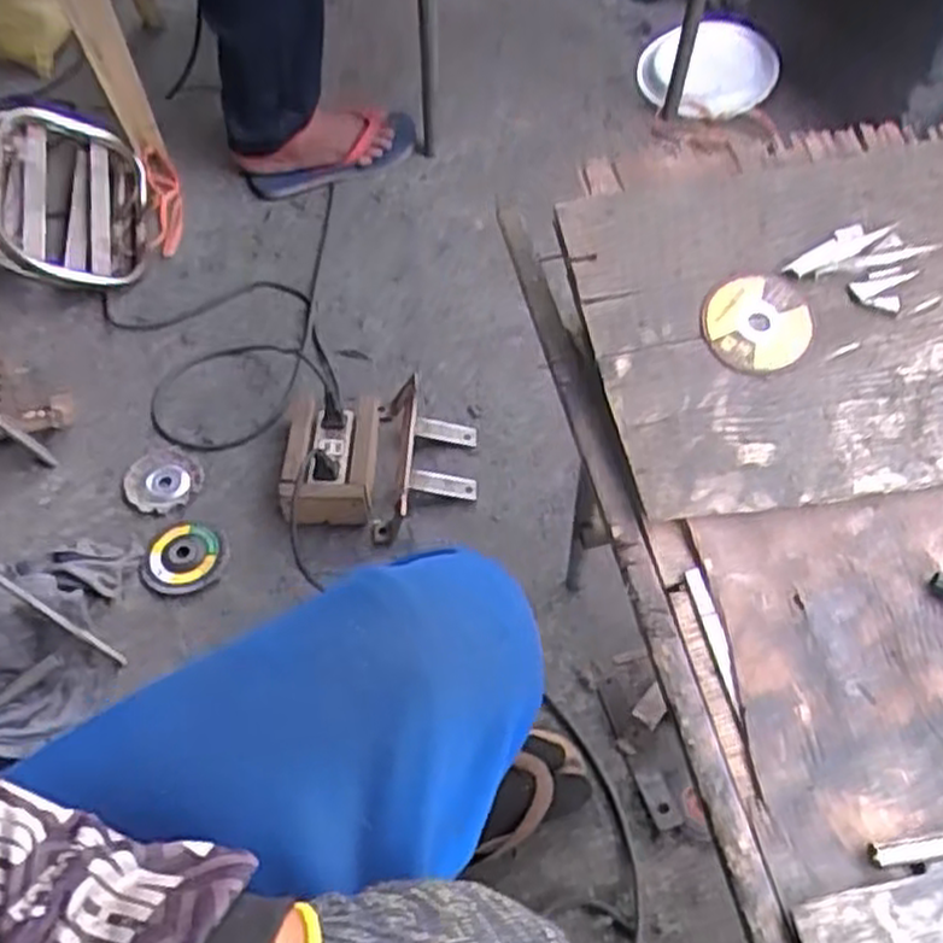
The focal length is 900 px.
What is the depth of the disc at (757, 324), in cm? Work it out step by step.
Edge pixels: (700, 324), (813, 324)
Real span: about 7.3 cm
Apparent span = 813 - 700 = 113 px
Distance = focal length * real span / apparent span = 900 * 7.3 / 113 = 58.1 cm
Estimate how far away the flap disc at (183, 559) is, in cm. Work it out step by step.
Edge pixels: (143, 559), (226, 559)
Real span: about 9.0 cm
Apparent span = 226 - 143 = 83 px
Distance = focal length * real span / apparent span = 900 * 9.0 / 83 = 97.6 cm
